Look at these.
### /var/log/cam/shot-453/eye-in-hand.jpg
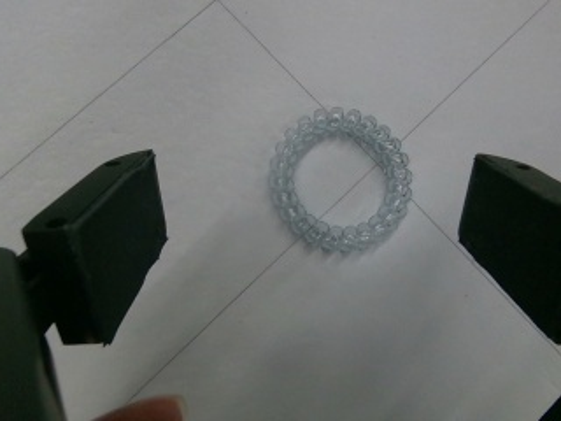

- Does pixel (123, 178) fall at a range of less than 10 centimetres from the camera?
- yes
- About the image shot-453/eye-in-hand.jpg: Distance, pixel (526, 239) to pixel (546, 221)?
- approximately 0.7 centimetres
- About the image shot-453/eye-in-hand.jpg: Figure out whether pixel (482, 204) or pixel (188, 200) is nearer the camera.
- pixel (482, 204)
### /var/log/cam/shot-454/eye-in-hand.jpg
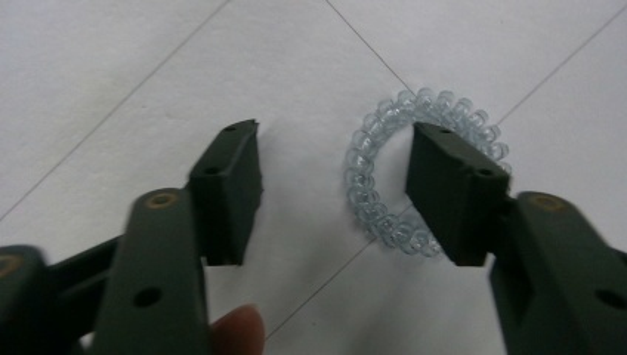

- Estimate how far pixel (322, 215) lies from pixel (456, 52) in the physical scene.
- approximately 7.1 centimetres
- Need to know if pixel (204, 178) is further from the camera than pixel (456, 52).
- no
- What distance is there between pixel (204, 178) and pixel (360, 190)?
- approximately 5.5 centimetres
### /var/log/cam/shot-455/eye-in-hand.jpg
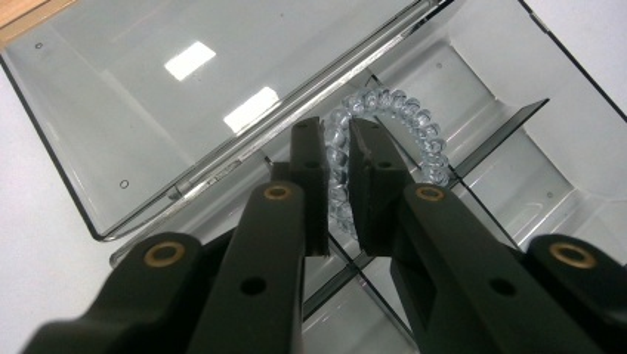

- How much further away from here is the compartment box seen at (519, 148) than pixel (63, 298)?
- approximately 3.2 centimetres
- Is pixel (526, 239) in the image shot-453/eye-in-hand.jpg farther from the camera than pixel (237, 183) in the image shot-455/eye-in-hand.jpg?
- no
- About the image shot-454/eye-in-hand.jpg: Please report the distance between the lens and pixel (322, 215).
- approximately 11.0 centimetres
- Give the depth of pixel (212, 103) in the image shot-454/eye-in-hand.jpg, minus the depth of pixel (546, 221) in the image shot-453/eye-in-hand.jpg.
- 3.6 centimetres
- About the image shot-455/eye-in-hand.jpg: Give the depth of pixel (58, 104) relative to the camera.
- approximately 14.6 centimetres
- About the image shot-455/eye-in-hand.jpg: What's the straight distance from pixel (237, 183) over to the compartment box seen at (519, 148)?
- approximately 14.8 centimetres
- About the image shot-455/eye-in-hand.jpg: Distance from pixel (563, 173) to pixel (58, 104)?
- approximately 25.4 centimetres
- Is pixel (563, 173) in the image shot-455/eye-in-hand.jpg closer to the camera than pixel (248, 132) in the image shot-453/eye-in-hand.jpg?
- no
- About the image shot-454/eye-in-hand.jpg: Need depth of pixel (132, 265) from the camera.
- approximately 5.4 centimetres
